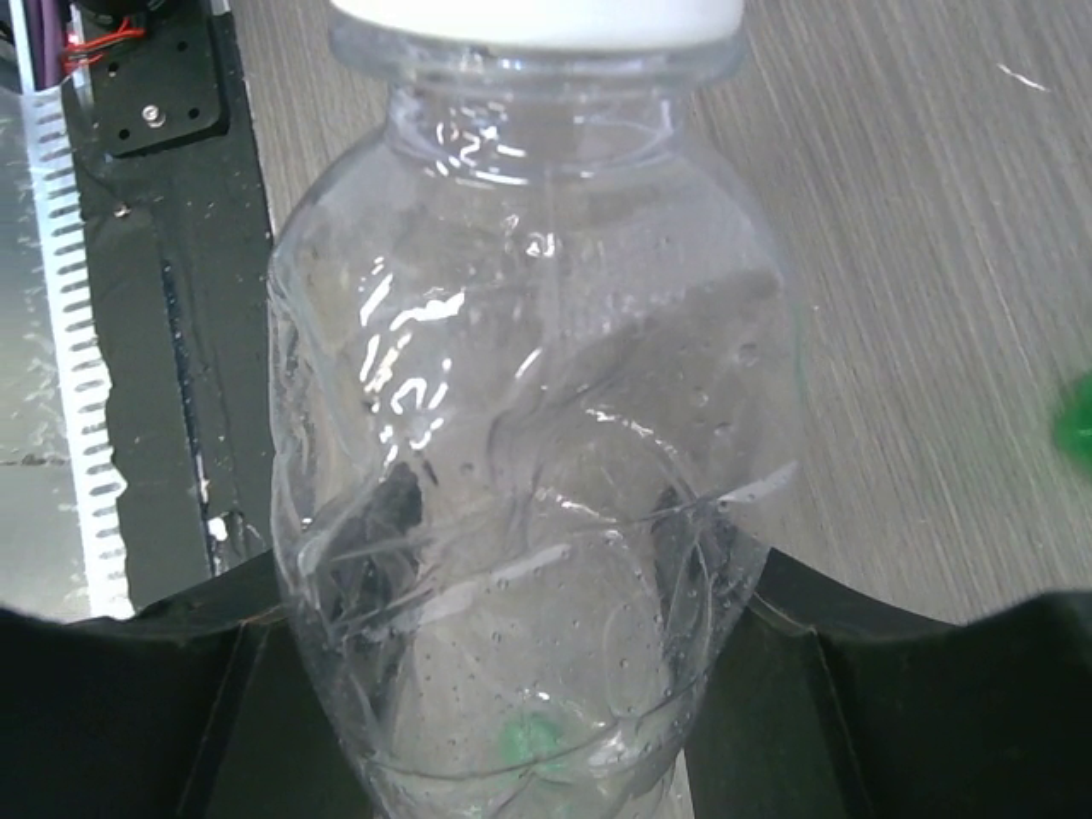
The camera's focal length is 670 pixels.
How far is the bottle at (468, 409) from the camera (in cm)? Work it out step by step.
Real size ≈ 25.8 cm
Opposite edges: (272, 409), (797, 409)
Size in pixels = 797 - 272 = 525 px
Depth = focal length * real size / size in pixels = 670 * 25.8 / 525 = 32.9 cm
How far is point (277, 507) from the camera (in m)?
0.324
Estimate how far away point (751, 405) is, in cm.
34.1
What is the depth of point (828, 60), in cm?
32.2
